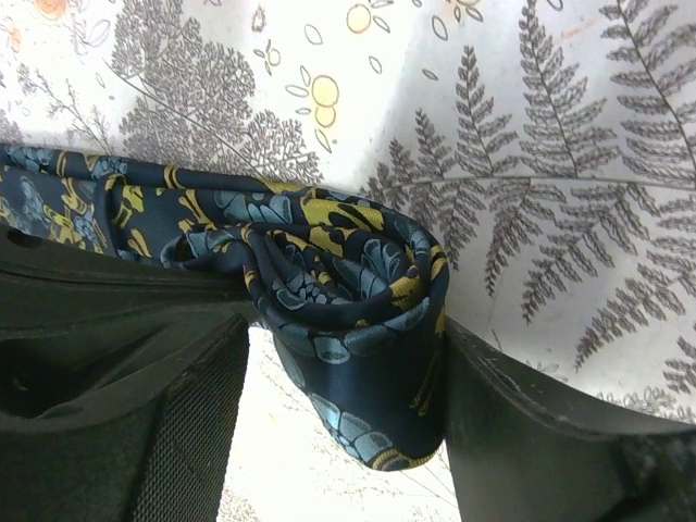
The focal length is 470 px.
Ignoring sideways offset, the fabric @ [339, 263] is ahead of the fingertips along the tool axis by 0.012 m.
